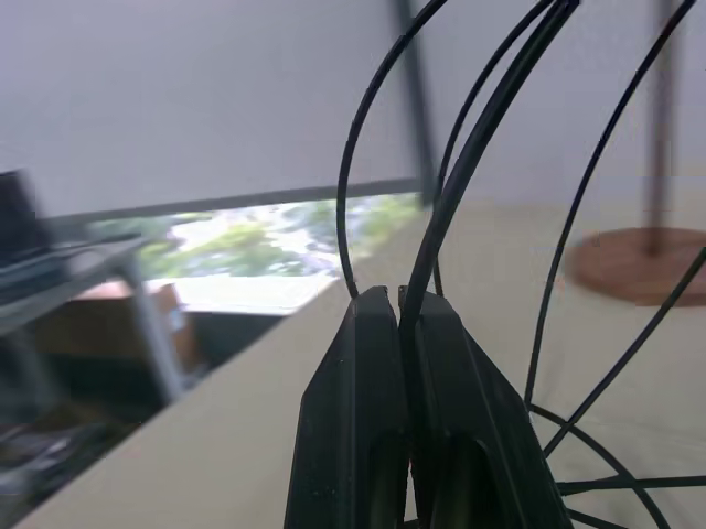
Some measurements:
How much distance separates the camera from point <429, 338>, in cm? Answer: That's 7.2 centimetres.
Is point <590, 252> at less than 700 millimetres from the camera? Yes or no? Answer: Yes.
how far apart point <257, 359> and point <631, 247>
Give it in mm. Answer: Somewhere around 356 millimetres.
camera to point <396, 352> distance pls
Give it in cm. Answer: Depth: 7.0 centimetres.
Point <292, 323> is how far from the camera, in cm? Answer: 43.4 centimetres from the camera.
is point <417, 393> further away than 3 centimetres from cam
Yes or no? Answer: Yes.
